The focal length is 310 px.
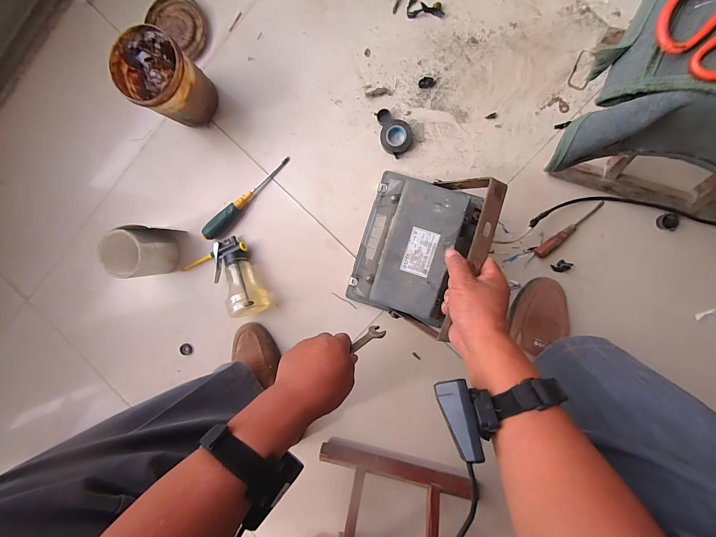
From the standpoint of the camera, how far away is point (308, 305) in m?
0.641

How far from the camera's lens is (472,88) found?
0.564 m

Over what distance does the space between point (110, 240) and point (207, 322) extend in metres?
0.231

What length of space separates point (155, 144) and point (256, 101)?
0.221 metres

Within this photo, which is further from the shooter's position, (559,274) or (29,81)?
(29,81)

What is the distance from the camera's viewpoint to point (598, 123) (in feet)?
1.091

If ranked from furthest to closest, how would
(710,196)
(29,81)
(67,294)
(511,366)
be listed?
(67,294) > (29,81) > (710,196) > (511,366)

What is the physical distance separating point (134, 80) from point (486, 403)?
71.5cm

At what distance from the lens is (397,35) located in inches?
22.39

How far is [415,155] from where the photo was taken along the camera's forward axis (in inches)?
23.10

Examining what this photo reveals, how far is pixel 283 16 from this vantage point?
58.5 cm

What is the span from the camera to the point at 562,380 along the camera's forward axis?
0.429 meters

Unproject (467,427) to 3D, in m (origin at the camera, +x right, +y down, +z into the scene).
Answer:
(0.099, 0.144, 0.282)

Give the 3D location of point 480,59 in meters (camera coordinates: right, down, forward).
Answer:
(0.219, -0.374, 0.558)

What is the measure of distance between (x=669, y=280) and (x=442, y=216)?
1.511 feet

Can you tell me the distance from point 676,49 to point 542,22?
36.3 centimetres

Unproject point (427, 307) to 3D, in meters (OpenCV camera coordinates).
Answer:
(0.099, 0.055, 0.444)

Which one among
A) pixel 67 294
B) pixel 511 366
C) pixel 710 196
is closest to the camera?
pixel 511 366

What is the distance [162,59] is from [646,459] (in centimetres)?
81.1

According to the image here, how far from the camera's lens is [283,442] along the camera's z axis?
29.0 cm

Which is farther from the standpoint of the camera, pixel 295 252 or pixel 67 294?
pixel 67 294

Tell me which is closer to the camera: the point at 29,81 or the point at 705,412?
the point at 705,412

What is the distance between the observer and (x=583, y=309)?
22.41 inches
